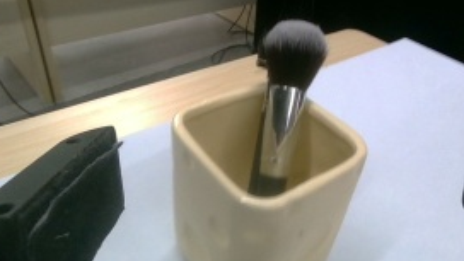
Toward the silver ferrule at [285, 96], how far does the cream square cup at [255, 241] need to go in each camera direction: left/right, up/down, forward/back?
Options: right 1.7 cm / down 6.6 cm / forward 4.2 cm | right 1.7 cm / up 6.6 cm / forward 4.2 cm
right 1.7 cm / up 6.6 cm / forward 4.2 cm
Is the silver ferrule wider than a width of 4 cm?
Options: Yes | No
No
